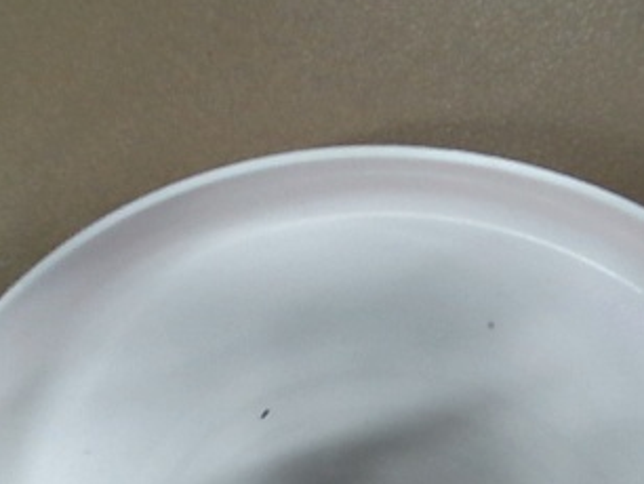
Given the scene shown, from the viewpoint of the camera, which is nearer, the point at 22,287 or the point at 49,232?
the point at 22,287

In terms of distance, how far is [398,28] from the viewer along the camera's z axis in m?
0.141

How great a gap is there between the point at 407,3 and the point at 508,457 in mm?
82

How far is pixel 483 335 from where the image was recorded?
0.142 meters

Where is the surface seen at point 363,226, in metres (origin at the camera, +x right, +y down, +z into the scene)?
(0.007, -0.002, 0.137)

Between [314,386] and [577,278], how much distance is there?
0.165ft

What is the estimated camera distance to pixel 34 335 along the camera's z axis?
142 millimetres

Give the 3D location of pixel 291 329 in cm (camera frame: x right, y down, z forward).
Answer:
(-0.5, 1.6, 14.6)

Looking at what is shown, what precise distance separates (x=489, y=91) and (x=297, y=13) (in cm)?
3.5

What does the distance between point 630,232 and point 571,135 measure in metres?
0.022

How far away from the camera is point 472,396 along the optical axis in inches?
5.70

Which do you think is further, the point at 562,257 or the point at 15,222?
the point at 15,222

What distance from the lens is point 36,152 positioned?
6.03 inches

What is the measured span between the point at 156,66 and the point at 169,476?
0.248 feet

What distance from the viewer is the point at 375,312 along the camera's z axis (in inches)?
5.64

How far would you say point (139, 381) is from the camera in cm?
15.0

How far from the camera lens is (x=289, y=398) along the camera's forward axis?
149mm

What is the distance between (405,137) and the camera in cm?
14.3

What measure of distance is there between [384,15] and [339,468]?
3.21 inches

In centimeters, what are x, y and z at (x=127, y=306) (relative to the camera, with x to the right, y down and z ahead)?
(-3.4, 1.1, 14.4)
